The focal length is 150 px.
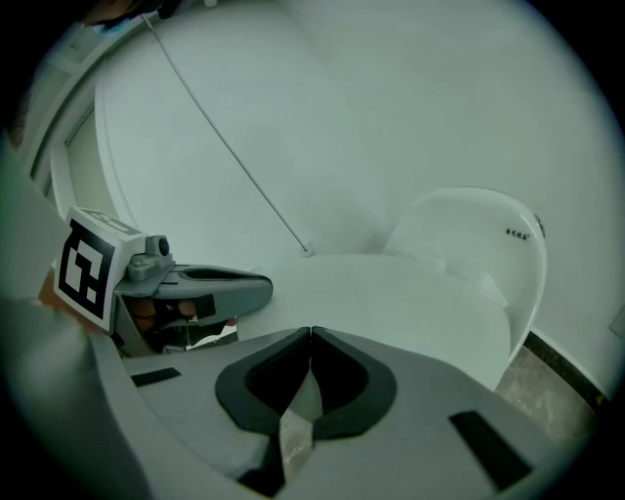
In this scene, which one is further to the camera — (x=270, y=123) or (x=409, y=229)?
(x=270, y=123)

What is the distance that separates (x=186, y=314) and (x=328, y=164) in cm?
89.3

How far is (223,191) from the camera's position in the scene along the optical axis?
26.72 inches

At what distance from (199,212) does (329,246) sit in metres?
0.79

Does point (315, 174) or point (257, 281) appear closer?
point (257, 281)

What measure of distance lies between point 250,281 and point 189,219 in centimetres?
83.6

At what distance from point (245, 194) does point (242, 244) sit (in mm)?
277

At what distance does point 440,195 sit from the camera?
27.2 cm

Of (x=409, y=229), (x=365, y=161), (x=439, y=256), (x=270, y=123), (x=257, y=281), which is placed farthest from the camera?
(x=365, y=161)

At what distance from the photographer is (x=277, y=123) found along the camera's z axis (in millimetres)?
636

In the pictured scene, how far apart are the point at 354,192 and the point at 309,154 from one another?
1.150 feet

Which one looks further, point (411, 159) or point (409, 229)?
point (411, 159)

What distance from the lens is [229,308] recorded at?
11.6 cm

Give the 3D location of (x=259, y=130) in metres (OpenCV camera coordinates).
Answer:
(-0.278, -0.627, 0.625)

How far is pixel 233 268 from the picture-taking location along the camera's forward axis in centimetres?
82.1

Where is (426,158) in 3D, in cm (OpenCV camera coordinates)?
(52.3, -41.9, 51.3)

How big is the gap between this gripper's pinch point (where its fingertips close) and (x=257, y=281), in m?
0.06

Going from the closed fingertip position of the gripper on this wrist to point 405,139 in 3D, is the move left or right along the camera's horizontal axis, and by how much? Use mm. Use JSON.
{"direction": "right", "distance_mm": 448}

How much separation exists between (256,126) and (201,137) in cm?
29.9

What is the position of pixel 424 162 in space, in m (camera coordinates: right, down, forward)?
(0.520, -0.405, 0.528)

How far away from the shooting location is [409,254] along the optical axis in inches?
15.10

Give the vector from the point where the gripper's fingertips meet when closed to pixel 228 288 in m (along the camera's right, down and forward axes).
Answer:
(-0.065, -0.020, 0.008)

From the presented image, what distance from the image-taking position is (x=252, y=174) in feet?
2.27

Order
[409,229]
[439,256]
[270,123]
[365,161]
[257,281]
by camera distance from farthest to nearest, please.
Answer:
[365,161] → [270,123] → [409,229] → [439,256] → [257,281]

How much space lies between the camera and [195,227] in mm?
690

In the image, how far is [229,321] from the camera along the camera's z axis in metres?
0.15
